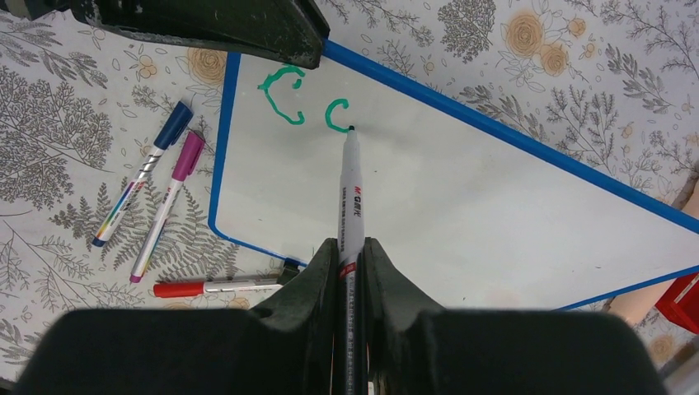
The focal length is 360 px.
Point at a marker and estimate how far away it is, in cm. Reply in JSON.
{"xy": [180, 115], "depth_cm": 28.9}
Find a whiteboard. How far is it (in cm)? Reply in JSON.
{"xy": [499, 228], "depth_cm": 23.1}
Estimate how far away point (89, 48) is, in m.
0.277
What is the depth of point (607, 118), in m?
0.373
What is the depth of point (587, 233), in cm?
21.6
